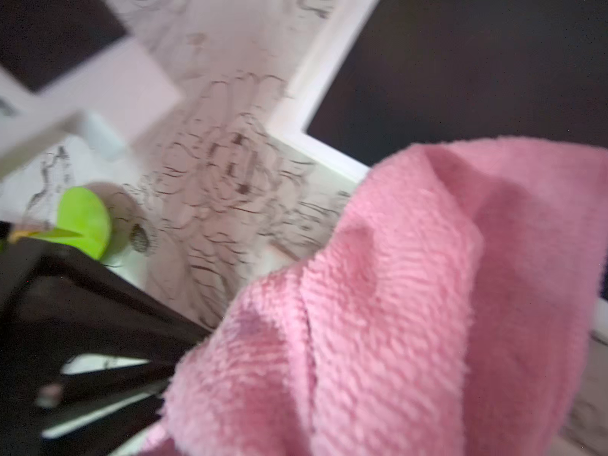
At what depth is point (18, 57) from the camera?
0.211 ft

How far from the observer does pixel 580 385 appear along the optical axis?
0.076 meters

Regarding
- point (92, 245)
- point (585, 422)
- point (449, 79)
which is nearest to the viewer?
point (585, 422)

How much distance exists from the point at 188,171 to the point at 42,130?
9.6 centimetres

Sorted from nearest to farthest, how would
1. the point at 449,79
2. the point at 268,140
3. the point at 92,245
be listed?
1. the point at 449,79
2. the point at 268,140
3. the point at 92,245

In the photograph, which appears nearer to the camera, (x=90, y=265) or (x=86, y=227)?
(x=90, y=265)

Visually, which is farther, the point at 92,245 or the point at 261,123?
the point at 92,245

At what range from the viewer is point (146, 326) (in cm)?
8.8

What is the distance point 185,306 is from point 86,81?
11.1cm

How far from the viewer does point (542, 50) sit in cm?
9.1

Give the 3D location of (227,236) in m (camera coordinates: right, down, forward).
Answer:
(-0.042, 0.004, 0.144)

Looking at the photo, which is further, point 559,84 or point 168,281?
point 168,281

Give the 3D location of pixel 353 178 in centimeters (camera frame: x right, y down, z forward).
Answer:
(2.3, -2.1, 11.6)

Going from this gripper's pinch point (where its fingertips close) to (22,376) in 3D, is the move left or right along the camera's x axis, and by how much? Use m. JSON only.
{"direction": "left", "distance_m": 0.074}

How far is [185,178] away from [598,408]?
0.665ft

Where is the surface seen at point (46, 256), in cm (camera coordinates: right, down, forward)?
(-8.3, 0.9, 8.6)

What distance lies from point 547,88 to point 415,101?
0.146ft

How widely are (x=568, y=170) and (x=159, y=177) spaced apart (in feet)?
0.667

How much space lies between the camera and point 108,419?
0.094 metres

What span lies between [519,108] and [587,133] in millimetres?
21

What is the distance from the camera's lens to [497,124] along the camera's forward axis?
0.093 metres

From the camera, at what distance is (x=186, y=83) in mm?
178

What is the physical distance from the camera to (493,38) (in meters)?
0.098

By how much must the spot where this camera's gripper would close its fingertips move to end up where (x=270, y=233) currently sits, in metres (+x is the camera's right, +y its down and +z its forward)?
(-0.021, -0.047, 0.036)

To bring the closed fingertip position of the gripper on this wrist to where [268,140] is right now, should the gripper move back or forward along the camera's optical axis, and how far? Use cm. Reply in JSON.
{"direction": "forward", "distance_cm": 4.5}

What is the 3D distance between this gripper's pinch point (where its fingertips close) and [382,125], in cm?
9.9

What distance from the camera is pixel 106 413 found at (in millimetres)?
98
